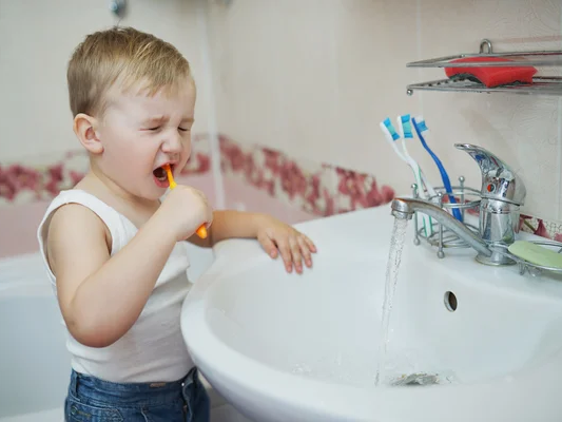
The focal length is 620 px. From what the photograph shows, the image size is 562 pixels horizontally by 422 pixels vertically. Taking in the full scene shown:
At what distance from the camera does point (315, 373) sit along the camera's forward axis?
0.77 metres

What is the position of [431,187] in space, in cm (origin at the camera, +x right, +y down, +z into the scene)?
(21, -3, 86)

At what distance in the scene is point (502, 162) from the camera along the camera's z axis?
73 centimetres

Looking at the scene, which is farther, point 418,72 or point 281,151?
point 281,151

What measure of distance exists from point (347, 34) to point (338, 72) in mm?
77

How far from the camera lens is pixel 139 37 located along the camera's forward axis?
0.88 m

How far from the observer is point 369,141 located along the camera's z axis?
1.09 metres

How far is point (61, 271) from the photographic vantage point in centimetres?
75

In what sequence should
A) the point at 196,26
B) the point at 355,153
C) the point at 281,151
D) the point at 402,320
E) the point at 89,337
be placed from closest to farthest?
the point at 89,337 → the point at 402,320 → the point at 355,153 → the point at 281,151 → the point at 196,26

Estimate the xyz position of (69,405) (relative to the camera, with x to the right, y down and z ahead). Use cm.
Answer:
(-32, 29, 93)

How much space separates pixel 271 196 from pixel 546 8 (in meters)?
0.95

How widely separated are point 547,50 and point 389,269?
0.31 metres

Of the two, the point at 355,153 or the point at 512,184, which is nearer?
the point at 512,184

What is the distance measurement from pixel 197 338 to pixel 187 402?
0.37m

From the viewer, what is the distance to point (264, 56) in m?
1.45

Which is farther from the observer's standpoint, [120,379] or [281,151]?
[281,151]

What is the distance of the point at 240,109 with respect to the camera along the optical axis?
167 cm

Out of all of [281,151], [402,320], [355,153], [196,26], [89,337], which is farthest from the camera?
[196,26]

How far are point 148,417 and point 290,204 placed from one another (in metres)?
0.70

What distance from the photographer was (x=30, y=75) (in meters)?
1.67

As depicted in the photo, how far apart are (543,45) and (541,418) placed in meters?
0.45

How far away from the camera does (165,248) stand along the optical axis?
73 cm

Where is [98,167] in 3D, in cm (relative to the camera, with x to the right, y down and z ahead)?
(-27, -6, 91)
